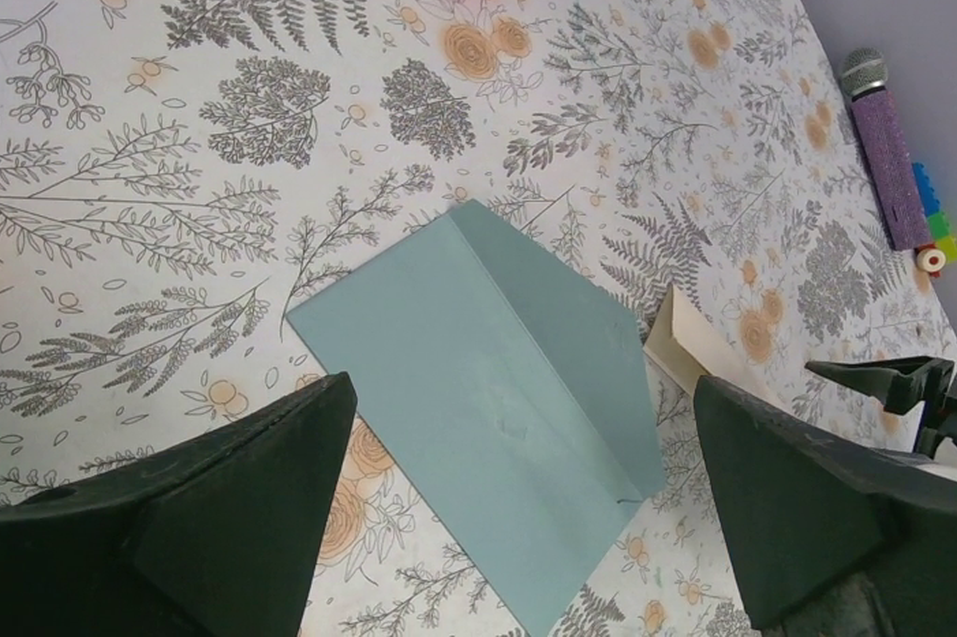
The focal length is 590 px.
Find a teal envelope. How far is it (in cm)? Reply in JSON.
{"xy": [488, 349], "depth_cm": 33.7}
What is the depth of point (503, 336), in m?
0.34
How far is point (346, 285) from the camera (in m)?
0.30
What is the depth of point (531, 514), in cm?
33.1
